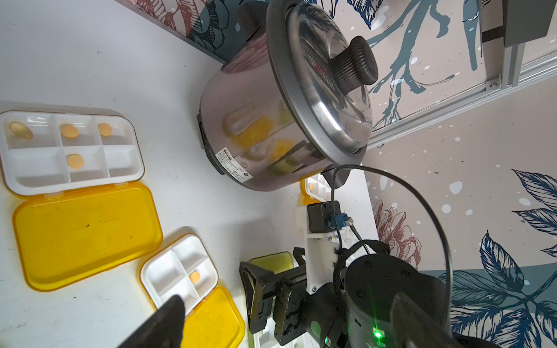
**Question:** Please give distance of the point at (458, 304) from the point at (198, 240). Give it in mm.
**Answer:** Just about 689 mm.

**Question:** The point at (383, 92) — depth, in mm?
**Answer:** It's about 605 mm away.

**Question:** The point at (44, 177) or the point at (431, 79), farther from camera?
**Answer:** That would be the point at (431, 79).

